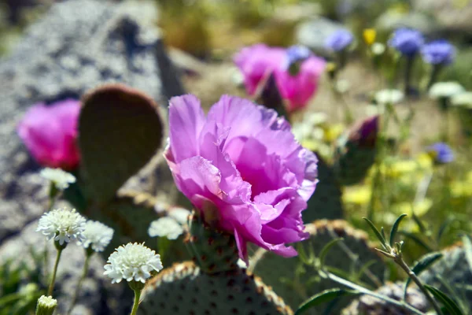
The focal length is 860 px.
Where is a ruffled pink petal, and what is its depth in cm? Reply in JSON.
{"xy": [185, 126], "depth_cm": 34.9}
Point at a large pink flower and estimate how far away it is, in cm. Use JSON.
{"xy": [241, 171], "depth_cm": 35.7}
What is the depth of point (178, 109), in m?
0.348
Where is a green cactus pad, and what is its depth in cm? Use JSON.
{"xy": [116, 138], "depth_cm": 49.2}
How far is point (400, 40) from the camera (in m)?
0.543
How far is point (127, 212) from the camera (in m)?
0.480
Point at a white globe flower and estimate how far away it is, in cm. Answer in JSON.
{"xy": [132, 263], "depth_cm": 31.4}
